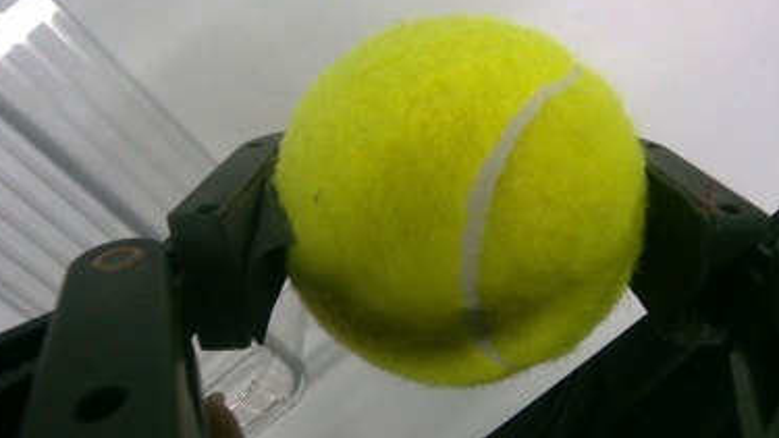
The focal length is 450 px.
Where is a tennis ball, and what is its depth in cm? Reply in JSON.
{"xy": [460, 181], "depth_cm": 6.9}
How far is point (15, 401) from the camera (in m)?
0.060
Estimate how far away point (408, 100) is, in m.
0.071
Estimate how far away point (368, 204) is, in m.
0.072
